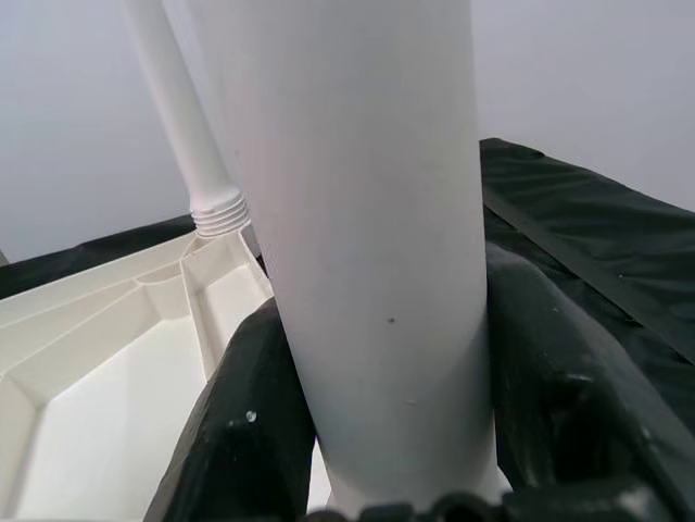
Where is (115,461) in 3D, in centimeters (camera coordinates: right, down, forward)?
(-10.5, 9.3, 19.7)

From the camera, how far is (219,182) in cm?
32.5

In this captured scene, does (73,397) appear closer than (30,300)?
Yes

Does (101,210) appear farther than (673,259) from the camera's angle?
Yes

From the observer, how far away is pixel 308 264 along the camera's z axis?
6.2 cm

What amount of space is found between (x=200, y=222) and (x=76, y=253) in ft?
0.65

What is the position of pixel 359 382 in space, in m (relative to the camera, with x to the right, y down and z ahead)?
(0.002, 0.019, 0.067)

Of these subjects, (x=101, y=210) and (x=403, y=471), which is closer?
(x=403, y=471)

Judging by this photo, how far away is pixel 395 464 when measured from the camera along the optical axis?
7.3 centimetres

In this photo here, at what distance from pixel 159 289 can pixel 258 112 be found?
278mm

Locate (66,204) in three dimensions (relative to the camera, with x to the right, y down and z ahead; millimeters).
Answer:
(-323, -57, 501)

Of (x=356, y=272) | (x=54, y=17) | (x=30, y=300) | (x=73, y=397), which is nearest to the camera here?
(x=356, y=272)

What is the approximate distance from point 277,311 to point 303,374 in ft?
0.04

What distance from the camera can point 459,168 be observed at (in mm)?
62

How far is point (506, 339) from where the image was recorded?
0.07 m

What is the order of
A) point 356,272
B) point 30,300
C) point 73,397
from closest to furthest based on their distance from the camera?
point 356,272, point 73,397, point 30,300

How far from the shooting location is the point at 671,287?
272 mm

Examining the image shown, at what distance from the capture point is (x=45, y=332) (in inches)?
11.41

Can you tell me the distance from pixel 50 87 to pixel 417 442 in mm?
539

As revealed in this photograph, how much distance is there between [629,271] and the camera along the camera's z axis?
29.9 cm

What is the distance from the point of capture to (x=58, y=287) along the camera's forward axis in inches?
12.50

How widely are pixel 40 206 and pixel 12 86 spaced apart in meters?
0.13

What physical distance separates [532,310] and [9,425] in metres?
0.27
